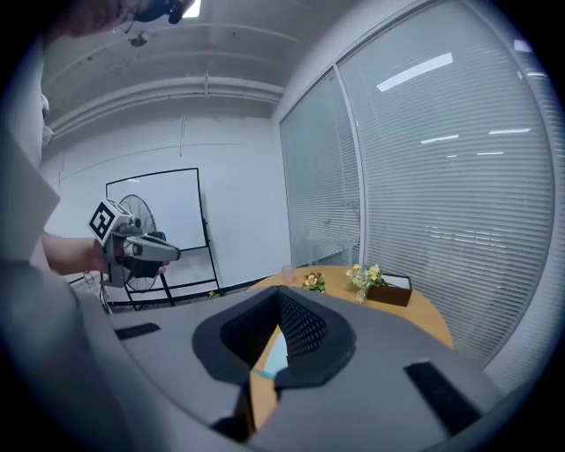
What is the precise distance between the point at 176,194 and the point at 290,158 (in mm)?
1504

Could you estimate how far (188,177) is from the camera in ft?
4.458

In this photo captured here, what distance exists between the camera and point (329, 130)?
1011mm

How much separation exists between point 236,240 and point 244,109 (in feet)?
7.200

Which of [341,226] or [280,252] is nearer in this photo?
[341,226]

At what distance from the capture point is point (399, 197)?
2.088ft

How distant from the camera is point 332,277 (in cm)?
82.2

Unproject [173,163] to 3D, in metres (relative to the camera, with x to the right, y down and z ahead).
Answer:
(-1.511, -0.836, 1.487)

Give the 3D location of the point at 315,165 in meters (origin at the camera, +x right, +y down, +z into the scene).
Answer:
(0.354, -0.590, 1.279)

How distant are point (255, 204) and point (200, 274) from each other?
52.36 inches

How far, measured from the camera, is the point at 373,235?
2.730 feet

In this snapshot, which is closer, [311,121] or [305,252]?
[311,121]

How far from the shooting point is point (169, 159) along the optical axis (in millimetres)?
1457

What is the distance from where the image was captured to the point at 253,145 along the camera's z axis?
75.84 inches

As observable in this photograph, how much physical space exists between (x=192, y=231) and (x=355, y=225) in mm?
1722

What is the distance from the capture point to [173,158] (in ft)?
4.847

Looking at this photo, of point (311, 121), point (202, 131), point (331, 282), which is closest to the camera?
point (331, 282)

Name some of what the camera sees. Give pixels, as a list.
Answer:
- pouch (275, 354)
